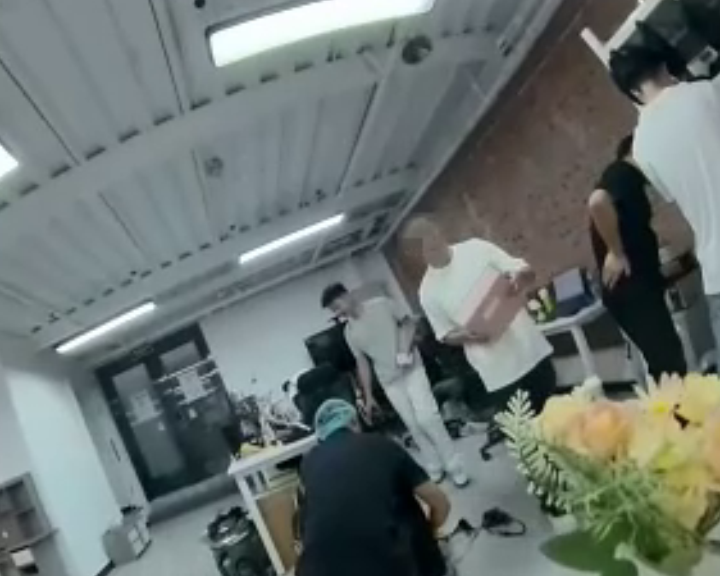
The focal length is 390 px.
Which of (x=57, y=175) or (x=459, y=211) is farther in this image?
(x=459, y=211)

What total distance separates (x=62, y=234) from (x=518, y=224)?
391.7cm

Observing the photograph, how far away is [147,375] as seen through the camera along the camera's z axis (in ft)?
13.274

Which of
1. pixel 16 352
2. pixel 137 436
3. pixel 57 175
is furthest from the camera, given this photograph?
pixel 137 436

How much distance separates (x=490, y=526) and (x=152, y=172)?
10.253 feet

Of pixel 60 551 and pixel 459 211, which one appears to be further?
pixel 459 211

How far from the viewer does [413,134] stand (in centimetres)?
432.2

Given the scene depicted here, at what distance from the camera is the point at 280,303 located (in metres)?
4.849

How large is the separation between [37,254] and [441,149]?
3.983 m

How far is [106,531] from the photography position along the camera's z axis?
2841 mm

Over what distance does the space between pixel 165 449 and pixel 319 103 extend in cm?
389.8

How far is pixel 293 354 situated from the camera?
15.341 ft

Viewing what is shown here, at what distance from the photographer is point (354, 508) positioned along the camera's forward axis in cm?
119.0

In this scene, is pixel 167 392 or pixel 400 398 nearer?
pixel 400 398

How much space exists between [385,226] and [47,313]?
14.765ft

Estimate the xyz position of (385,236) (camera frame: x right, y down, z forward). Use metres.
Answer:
(0.354, -0.700, 5.713)

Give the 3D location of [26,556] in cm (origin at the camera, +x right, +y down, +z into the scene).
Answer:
(-255.3, 210.7, 175.4)

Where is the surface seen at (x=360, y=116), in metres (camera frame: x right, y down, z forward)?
(0.060, -1.488, 3.525)

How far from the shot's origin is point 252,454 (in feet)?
7.643

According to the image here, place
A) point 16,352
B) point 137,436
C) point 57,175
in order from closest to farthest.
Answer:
point 57,175, point 16,352, point 137,436

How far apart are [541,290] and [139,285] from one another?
3.952 m

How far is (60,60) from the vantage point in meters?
1.445

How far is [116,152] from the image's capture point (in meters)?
2.137
